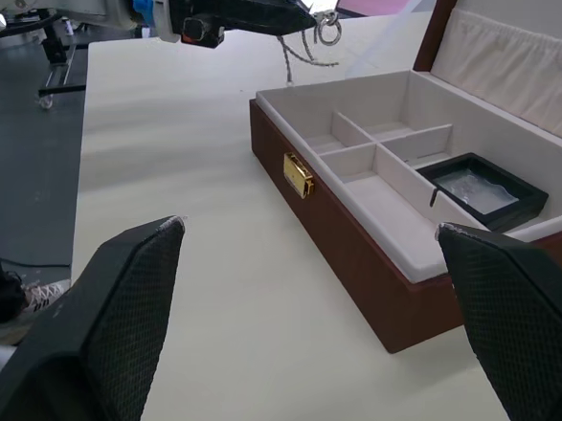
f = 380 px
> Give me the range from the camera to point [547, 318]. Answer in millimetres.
Around 64 mm.
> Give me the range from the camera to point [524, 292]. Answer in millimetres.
Around 69 mm.
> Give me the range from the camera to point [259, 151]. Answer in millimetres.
Around 326 mm.
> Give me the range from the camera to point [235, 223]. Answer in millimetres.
Around 271 mm.
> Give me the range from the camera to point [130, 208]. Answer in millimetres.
Around 285 mm.
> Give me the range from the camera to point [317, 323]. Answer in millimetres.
Around 205 mm.
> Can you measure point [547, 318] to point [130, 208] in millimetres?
Around 275 mm.
